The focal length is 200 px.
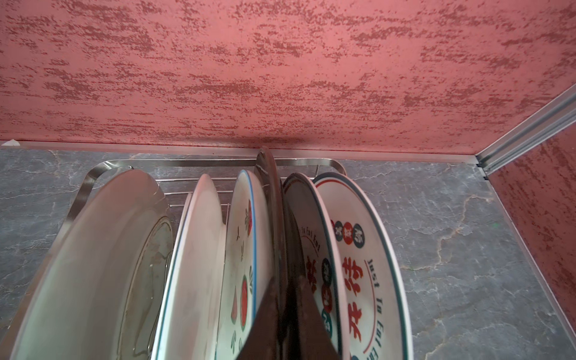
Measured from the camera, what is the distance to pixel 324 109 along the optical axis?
33.3 cm

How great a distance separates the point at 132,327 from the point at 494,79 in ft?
1.608

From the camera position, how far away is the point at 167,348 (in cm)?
9.0

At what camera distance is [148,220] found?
0.544 ft

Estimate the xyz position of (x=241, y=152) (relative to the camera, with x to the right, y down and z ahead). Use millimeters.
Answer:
(-85, -41, 397)

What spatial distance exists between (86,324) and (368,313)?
0.508 feet

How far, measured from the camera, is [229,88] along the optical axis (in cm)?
29.9

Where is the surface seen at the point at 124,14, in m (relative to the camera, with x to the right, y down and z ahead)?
(-0.174, -0.164, 0.221)

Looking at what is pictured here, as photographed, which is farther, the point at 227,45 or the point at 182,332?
the point at 227,45

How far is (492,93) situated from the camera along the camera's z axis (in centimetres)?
31.5

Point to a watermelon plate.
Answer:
(243, 249)

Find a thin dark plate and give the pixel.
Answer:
(268, 193)

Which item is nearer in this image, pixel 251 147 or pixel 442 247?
pixel 442 247

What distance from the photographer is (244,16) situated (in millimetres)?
223

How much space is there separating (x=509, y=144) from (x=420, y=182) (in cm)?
19.7

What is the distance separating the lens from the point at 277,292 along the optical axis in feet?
0.264

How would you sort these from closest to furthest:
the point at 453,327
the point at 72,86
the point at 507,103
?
the point at 453,327 → the point at 72,86 → the point at 507,103

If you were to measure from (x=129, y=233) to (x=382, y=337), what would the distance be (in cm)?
16.9

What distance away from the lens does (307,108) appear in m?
0.331
